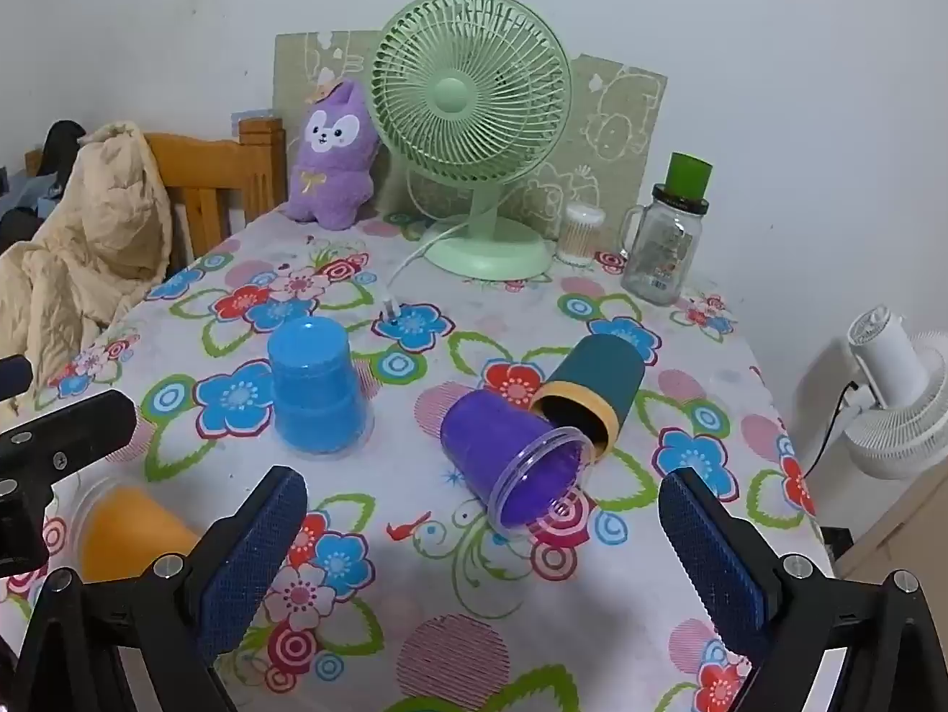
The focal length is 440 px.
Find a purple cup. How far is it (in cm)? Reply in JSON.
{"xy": [519, 463], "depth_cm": 22.6}
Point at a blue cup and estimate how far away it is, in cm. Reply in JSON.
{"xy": [319, 401], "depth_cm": 26.1}
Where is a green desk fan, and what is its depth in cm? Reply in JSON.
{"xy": [471, 86], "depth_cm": 35.9}
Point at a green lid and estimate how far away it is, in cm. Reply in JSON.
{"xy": [687, 180], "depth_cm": 45.0}
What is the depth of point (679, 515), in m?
0.098
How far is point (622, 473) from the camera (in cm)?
30.8
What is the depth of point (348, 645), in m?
0.188
